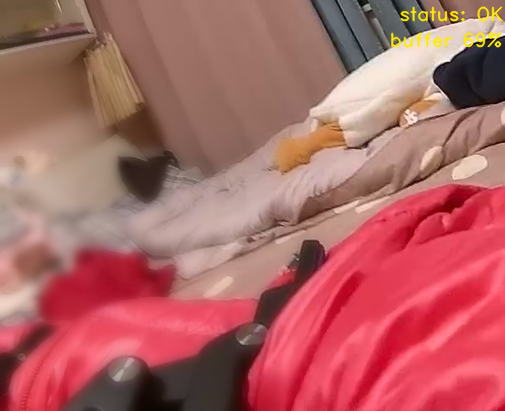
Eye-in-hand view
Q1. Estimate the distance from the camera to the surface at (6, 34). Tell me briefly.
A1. Somewhere near 174 cm.

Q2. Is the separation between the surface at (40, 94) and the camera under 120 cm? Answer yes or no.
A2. no

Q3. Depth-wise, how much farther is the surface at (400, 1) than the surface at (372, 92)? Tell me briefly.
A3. Just about 40 cm.

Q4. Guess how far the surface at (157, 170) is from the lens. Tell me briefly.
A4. Close to 184 cm.

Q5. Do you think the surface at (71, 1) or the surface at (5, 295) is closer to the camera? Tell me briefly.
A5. The surface at (5, 295), it seems.

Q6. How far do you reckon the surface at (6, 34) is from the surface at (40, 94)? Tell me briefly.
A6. Approximately 37 cm.

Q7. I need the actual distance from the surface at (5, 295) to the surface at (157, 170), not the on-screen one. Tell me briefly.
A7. Approximately 93 cm.

